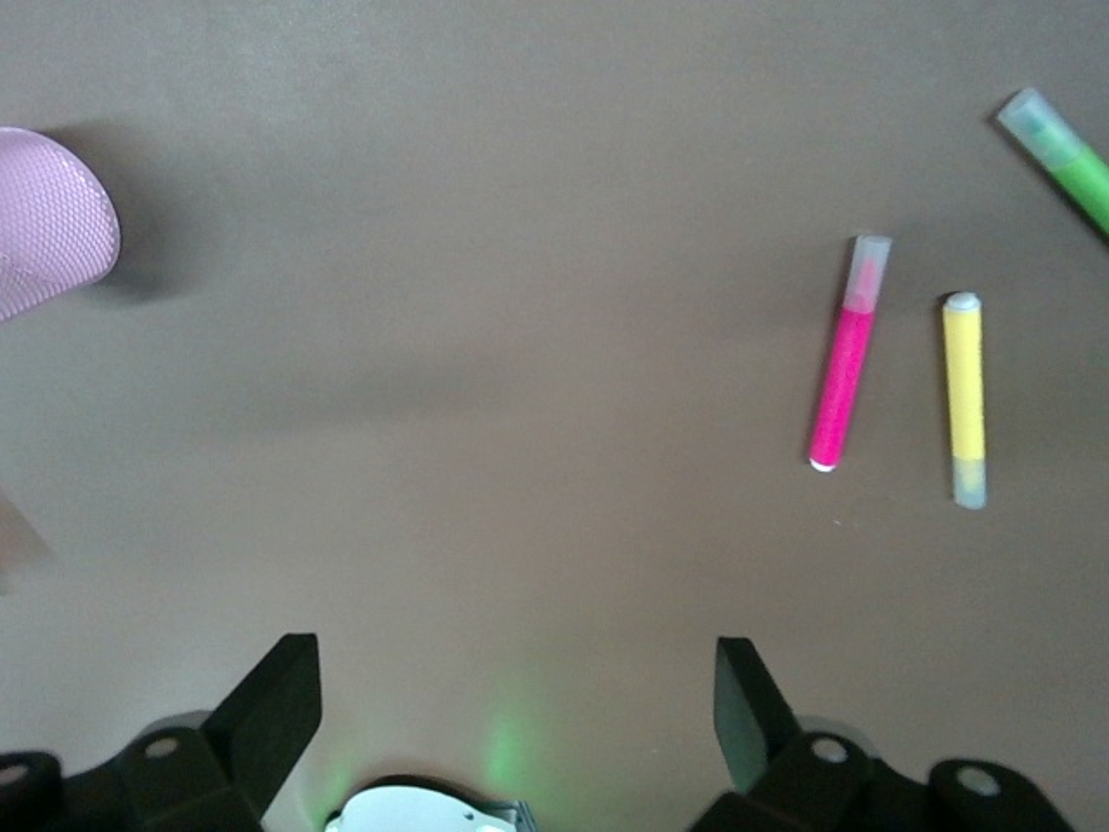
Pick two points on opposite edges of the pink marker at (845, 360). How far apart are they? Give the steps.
Actual span: about 13.1 cm
Opposite edges: (820, 471), (875, 236)
Span in pixels = sqrt((875 - 820)^2 + (471 - 236)^2) = 241 px
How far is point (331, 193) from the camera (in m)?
0.34
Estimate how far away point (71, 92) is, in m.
0.32
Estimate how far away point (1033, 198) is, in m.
0.31
